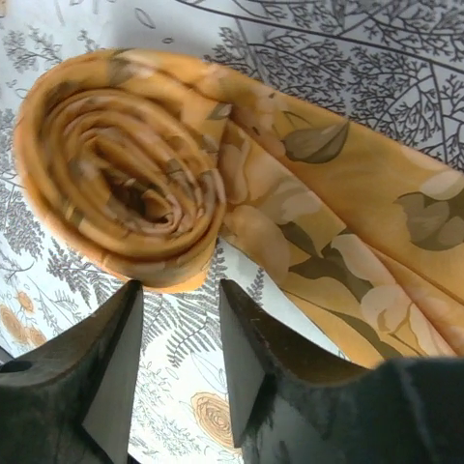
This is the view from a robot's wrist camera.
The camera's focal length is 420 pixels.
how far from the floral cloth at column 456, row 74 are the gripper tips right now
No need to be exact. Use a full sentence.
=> The floral cloth at column 456, row 74 sits 0.10m from the gripper's fingertips.
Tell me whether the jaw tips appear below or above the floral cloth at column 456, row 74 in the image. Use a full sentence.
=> In the image, the jaw tips are below the floral cloth at column 456, row 74.
